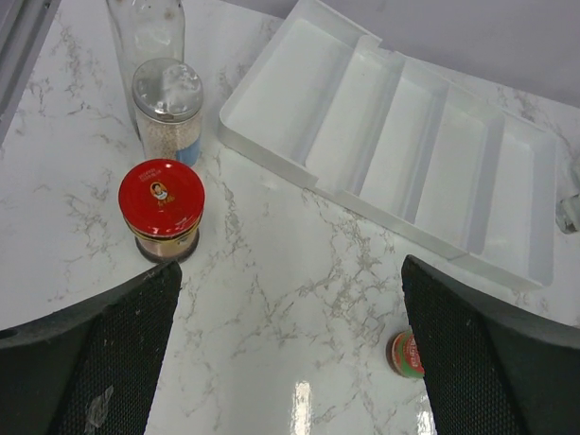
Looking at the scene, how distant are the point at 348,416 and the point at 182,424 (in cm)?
17.8

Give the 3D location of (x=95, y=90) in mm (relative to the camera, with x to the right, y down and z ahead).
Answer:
(-239, -156, 453)

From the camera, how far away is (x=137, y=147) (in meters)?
0.444

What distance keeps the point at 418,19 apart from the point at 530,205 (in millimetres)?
342

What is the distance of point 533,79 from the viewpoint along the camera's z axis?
0.665 m

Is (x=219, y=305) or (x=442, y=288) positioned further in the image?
(x=219, y=305)

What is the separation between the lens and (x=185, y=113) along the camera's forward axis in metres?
0.310

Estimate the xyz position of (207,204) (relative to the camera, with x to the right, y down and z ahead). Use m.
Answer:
(-0.098, -0.015, 0.444)

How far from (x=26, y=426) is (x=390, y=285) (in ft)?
1.455

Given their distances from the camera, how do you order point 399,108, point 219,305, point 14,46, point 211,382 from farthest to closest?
point 399,108 > point 14,46 > point 219,305 > point 211,382

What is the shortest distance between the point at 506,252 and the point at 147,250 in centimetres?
48.9

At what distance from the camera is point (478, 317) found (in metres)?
0.085

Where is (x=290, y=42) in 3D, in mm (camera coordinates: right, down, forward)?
(1, -265, 558)

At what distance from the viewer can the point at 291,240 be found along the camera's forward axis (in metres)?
0.457

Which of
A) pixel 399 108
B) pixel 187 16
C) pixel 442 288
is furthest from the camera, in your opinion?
pixel 399 108

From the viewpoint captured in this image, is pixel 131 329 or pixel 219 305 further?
pixel 219 305

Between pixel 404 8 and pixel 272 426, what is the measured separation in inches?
23.50

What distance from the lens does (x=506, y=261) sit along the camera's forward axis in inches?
20.90

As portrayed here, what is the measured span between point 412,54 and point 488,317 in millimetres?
650

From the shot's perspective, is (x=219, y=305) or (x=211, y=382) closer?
(x=211, y=382)

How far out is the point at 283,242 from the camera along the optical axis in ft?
1.487

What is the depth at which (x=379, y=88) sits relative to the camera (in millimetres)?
572

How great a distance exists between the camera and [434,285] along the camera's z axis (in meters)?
0.112
